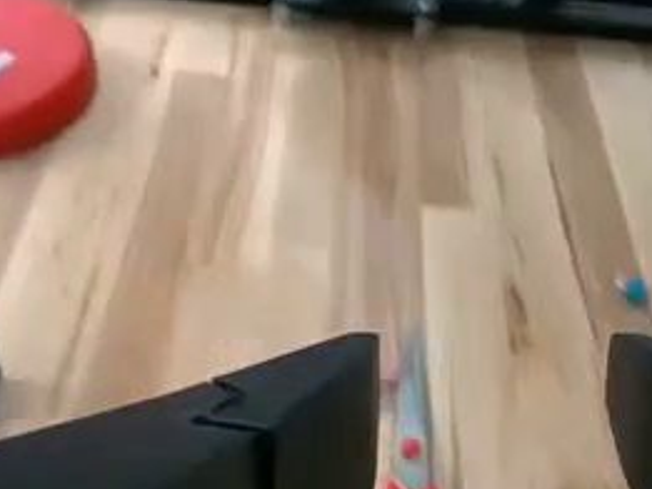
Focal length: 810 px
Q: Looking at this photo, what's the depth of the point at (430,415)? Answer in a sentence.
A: The depth of the point at (430,415) is 40.4cm.
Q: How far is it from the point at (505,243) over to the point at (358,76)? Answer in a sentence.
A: As the crow flies, the point at (505,243) to the point at (358,76) is 18.1cm.
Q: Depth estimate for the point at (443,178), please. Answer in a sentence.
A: Relative to the camera, the point at (443,178) sits at a depth of 52.0cm.
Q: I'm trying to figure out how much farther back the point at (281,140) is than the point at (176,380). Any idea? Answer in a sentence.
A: The camera's distance to the point at (281,140) is greater than its distance to the point at (176,380) by 12.4cm.
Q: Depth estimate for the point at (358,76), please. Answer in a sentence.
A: From where the picture was taken, the point at (358,76) is about 58.8cm away.
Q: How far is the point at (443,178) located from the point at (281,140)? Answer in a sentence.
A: Taking depth into account, the point at (443,178) and the point at (281,140) are 10.9cm apart.
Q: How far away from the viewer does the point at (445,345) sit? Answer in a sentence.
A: The camera's distance to the point at (445,345) comes out to 43.2cm.
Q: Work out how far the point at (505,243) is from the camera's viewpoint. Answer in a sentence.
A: The picture puts the point at (505,243) at a depth of 48.3cm.
